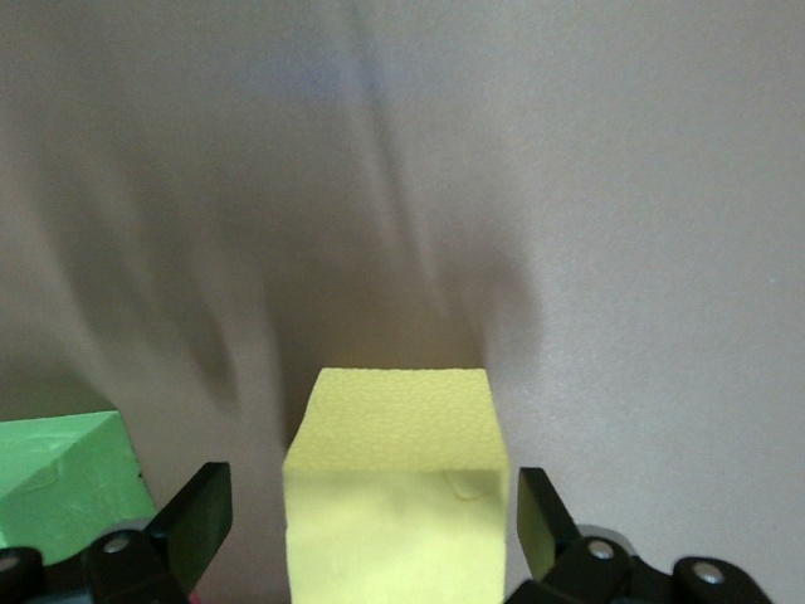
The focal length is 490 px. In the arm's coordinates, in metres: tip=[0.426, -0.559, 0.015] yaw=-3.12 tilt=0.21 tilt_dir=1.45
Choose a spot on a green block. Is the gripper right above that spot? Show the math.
Green block: pixel (71, 483)
Where the gripper would land: (375, 491)
Error right in the image ≈ -0.100 m
Error up in the image ≈ 0.007 m
Image right, in the arm's axes = (cos(yaw), sin(yaw)) = (cos(-3.12), sin(-3.12)) = (-1.000, -0.022)
Image up, in the arm's axes = (-sin(yaw), cos(yaw)) = (0.022, -1.000)
Move = error right × image right + error up × image up = -0.100 × (-1.000, -0.022) + 0.007 × (0.022, -1.000) = (0.100, -0.005) m
Goal = tip + move = (0.426, -0.559) + (0.100, -0.005) = (0.526, -0.564) m
Length of the move = √(0.100² + (-0.005)²) = 0.100 m
Lined up (within 0.02 m)? 0.100 ≥ 0.02, so no
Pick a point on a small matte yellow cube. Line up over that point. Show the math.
Small matte yellow cube: pixel (395, 471)
Where the gripper would land: (375, 491)
Error right in the image ≈ 0.010 m
Error up in the image ≈ 0.033 m
Image right, in the arm's axes = (cos(yaw), sin(yaw)) = (cos(-3.12), sin(-3.12)) = (-1.000, -0.022)
Image up, in the arm's axes = (-sin(yaw), cos(yaw)) = (0.022, -1.000)
Move = error right × image right + error up × image up = 0.010 × (-1.000, -0.022) + 0.033 × (0.022, -1.000) = (-0.009, -0.033) m
Goal = tip + move = (0.426, -0.559) + (-0.009, -0.033) = (0.417, -0.592) m
Length of the move = √((-0.009)² + (-0.033)²) = 0.034 m
Lined up already (within 0.02 m)? 0.034 ≥ 0.02, so no
